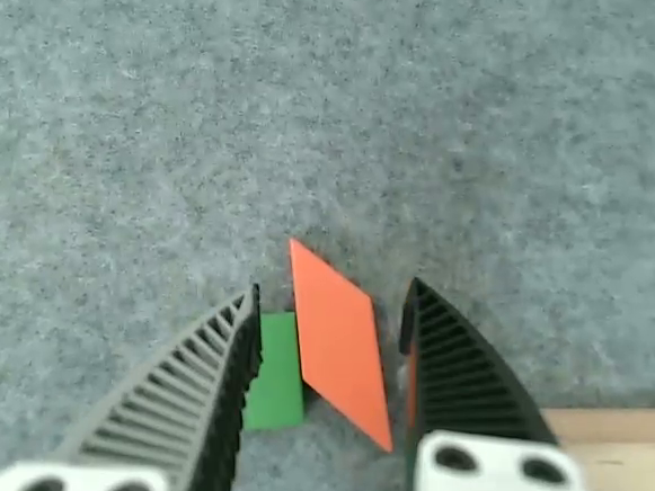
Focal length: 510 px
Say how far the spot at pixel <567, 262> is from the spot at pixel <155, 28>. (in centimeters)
approx. 18.3 centimeters

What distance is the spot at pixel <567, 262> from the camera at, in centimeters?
approx. 18.9 centimeters

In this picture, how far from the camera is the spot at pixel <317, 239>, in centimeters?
approx. 18.5 centimeters

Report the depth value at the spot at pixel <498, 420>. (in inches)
approx. 3.4 inches

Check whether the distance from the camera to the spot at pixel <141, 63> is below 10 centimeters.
nope

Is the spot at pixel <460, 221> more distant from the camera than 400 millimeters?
nope

